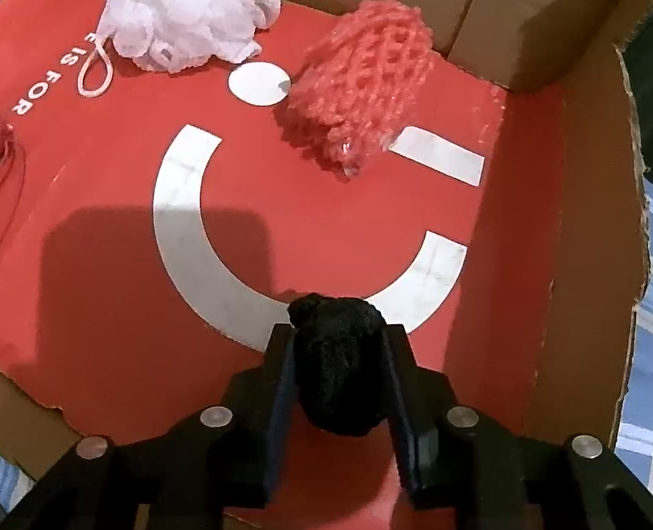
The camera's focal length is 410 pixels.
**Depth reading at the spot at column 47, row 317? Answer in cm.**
13.4 centimeters

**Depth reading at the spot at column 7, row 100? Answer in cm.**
17.1 centimeters

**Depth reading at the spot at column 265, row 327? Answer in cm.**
14.8 centimeters

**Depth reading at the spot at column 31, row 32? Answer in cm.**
17.8 centimeters

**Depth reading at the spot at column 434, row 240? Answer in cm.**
17.3 centimeters

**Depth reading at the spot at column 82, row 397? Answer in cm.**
12.6 centimeters

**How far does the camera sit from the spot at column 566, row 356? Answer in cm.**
11.0 centimeters

